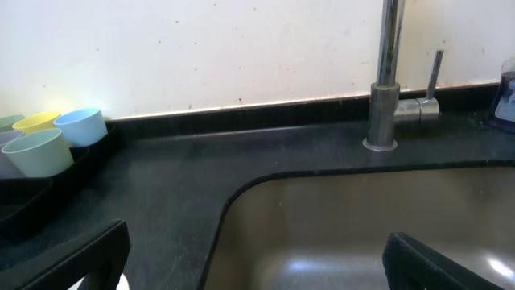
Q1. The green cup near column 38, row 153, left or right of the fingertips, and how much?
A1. 323 mm left

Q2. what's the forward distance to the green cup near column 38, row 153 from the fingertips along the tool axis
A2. ~256 mm

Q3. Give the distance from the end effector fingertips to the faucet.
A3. ~343 mm

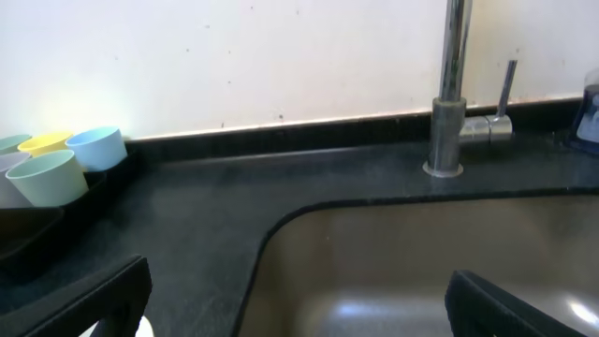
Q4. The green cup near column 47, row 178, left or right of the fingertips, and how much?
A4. 320 mm left

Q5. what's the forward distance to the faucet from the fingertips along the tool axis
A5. ~284 mm

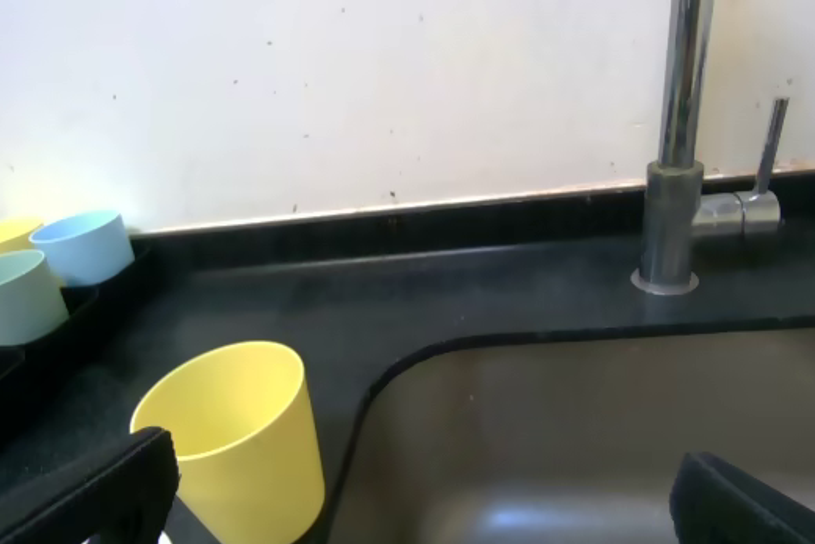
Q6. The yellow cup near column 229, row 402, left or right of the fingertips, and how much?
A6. 105 mm left

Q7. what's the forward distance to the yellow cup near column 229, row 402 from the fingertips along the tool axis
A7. ~136 mm

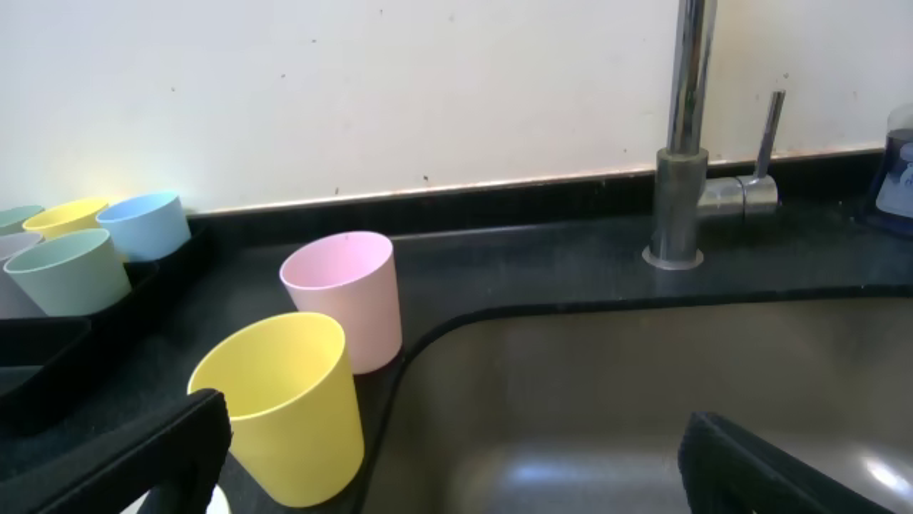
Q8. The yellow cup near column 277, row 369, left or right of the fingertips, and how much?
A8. 105 mm left

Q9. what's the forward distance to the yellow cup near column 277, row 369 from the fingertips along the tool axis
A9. ~136 mm

